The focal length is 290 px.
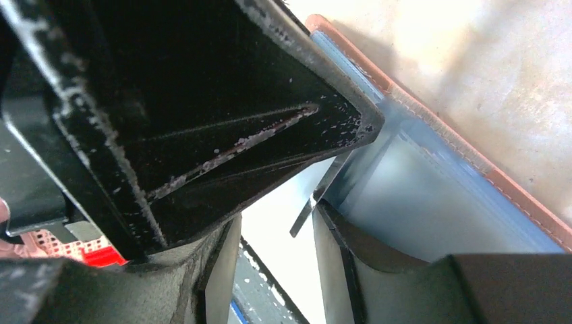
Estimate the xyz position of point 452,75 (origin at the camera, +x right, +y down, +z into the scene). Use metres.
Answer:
(0.055, -0.029, 0.096)

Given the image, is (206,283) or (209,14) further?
(206,283)

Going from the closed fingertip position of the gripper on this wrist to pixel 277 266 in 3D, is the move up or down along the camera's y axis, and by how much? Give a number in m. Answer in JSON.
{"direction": "down", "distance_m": 0.049}

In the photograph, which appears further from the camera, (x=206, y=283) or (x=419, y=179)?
(x=419, y=179)

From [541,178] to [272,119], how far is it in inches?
3.12

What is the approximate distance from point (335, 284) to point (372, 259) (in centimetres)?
2.6

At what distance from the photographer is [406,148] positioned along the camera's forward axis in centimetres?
10.5

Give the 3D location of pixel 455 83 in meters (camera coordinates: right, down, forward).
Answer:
(0.056, -0.027, 0.096)

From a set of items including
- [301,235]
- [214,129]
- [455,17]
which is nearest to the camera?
[214,129]

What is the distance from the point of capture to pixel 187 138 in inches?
2.52

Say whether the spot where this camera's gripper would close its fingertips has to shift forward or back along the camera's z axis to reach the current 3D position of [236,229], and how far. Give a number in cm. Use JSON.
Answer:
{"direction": "back", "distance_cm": 2.0}

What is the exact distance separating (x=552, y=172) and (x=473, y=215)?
0.023 meters

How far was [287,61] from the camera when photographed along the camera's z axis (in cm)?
6.1

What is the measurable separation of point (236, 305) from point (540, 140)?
247 mm

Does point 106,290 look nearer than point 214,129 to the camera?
Yes

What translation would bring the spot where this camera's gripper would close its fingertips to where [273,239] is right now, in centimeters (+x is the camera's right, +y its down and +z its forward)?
(-0.5, 3.0, 4.8)

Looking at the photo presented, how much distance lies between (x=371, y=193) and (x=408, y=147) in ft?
0.082

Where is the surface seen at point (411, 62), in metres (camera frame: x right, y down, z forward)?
(0.046, -0.037, 0.106)

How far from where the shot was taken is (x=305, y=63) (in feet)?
0.208

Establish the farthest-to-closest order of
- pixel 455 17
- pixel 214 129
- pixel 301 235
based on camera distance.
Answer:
pixel 301 235
pixel 455 17
pixel 214 129

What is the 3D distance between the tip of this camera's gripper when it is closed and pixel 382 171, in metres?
0.057

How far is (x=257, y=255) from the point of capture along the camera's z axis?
0.717 ft

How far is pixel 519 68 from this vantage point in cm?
8.3

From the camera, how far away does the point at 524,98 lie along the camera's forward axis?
0.272ft

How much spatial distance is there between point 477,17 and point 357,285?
0.086m

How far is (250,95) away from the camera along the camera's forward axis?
0.212 ft

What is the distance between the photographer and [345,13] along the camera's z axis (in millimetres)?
123
